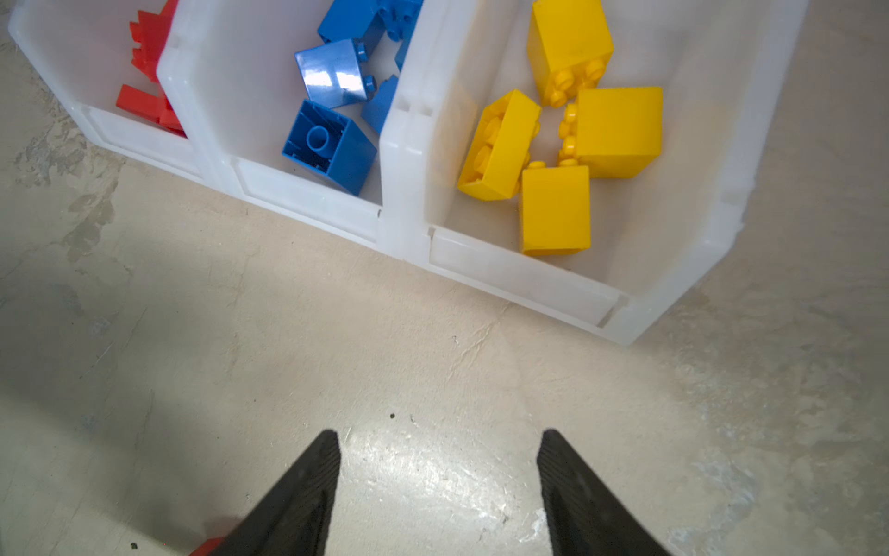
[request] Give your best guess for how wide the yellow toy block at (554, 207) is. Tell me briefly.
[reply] About 3.4 cm, judging by the image.
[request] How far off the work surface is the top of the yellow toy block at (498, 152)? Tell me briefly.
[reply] Its top is 4.1 cm up.
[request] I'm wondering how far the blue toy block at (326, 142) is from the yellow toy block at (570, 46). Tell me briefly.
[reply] Straight line: 13.7 cm.
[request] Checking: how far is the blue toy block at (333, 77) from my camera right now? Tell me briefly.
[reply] About 19.5 cm from the camera.
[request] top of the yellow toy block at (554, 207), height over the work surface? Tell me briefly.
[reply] Its top is 3.7 cm up.
